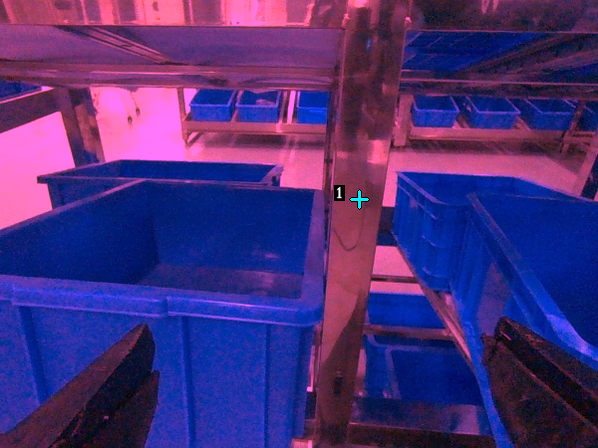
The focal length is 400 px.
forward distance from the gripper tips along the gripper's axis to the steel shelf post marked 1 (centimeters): 20.7
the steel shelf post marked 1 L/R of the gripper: right
